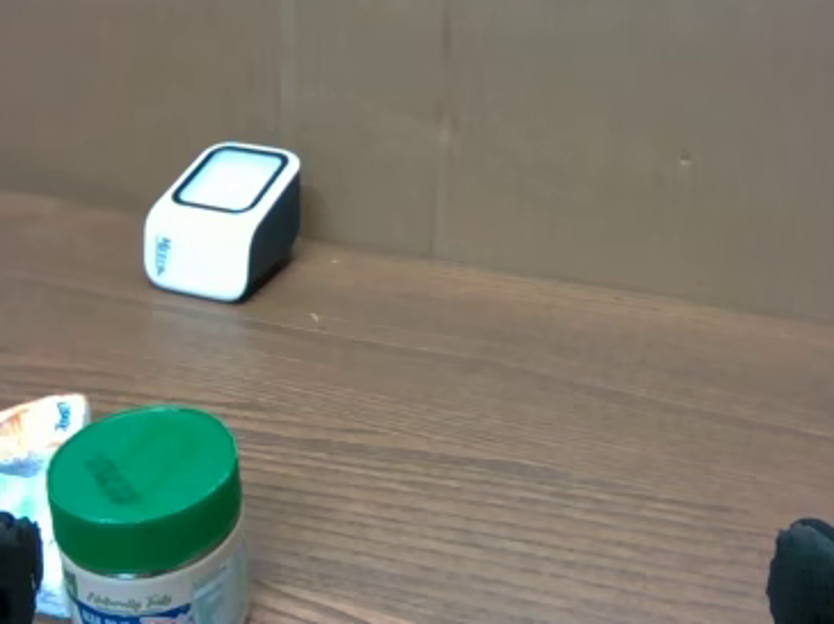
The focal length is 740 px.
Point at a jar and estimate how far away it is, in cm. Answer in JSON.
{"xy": [145, 469], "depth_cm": 26.0}
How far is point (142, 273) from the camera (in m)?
0.597
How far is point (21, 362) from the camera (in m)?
0.467
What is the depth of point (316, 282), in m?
0.601
